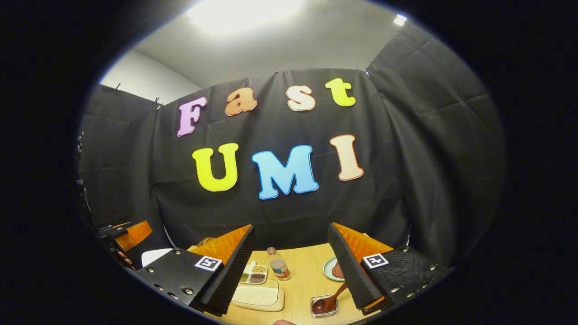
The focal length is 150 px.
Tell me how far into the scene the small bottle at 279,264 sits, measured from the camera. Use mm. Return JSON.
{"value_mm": 412}
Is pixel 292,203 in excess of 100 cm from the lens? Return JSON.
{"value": false}
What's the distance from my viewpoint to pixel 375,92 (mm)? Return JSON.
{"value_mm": 875}
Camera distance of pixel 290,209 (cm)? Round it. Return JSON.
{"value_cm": 81}
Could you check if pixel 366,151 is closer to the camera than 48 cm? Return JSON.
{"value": false}
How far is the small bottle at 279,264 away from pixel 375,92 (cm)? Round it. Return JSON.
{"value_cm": 137}
